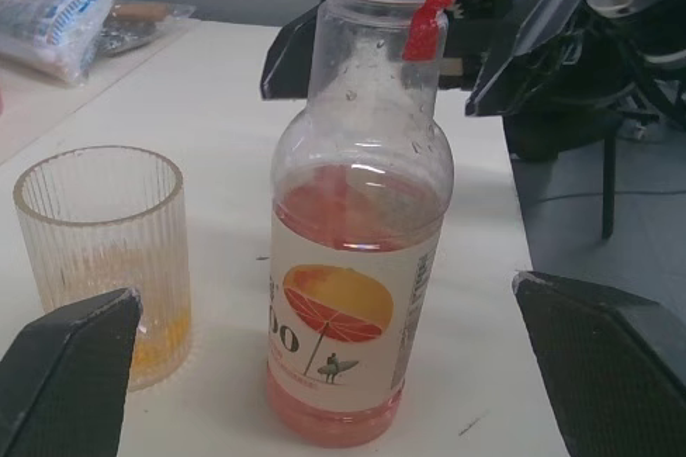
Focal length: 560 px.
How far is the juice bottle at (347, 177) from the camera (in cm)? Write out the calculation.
Actual span ≈ 5.9 cm
Edge pixels: (271, 174), (451, 183)
Span in pixels = √((451 - 271)² + (183 - 174)²) = 180 px
Depth = focal length × actual span / span in pixels = 560 × 5.9 / 180 = 18.4 cm
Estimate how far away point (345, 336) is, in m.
0.200
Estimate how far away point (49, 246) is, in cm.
21.8
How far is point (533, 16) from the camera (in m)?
0.183
